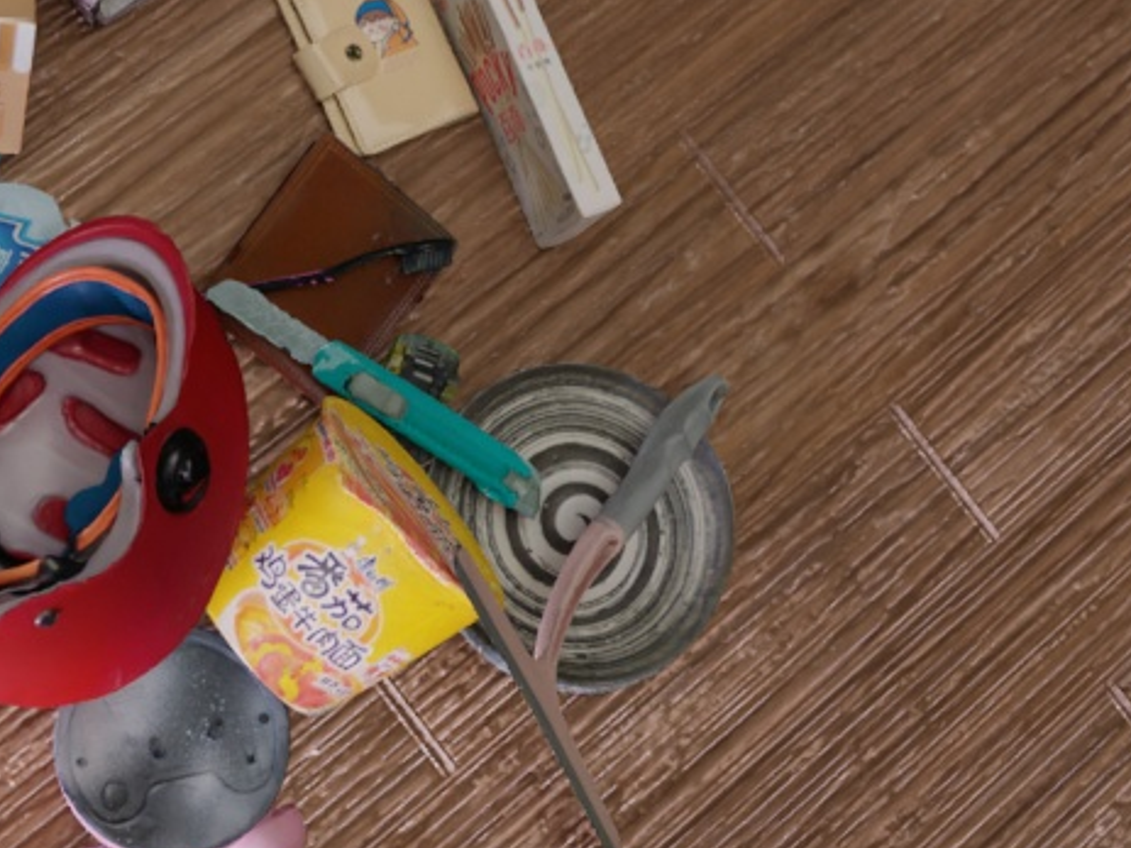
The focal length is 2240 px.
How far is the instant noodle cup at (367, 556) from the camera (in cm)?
112.9
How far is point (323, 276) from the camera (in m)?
1.20
